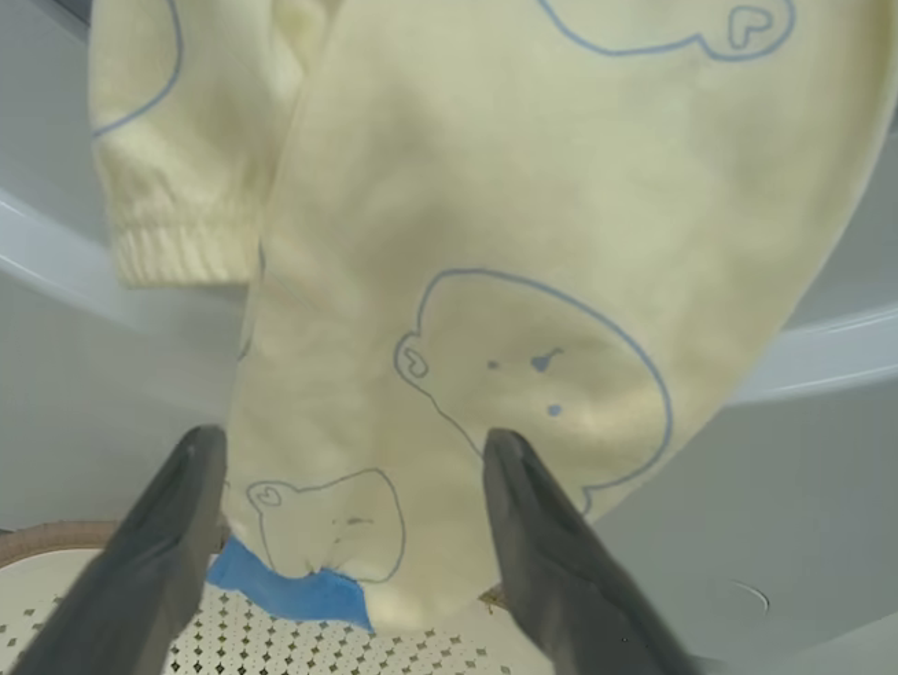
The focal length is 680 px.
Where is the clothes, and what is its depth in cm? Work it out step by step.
Position in the image: (519, 216)
Edge pixels: (114, 252), (830, 252)
Size in pixels = 830 - 114 = 716 px
Actual size ≈ 16.4 cm
Depth = focal length * actual size / size in pixels = 680 * 16.4 / 716 = 15.6 cm
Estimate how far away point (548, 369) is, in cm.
16.0
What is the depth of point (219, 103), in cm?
15.7
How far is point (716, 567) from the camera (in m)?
0.310
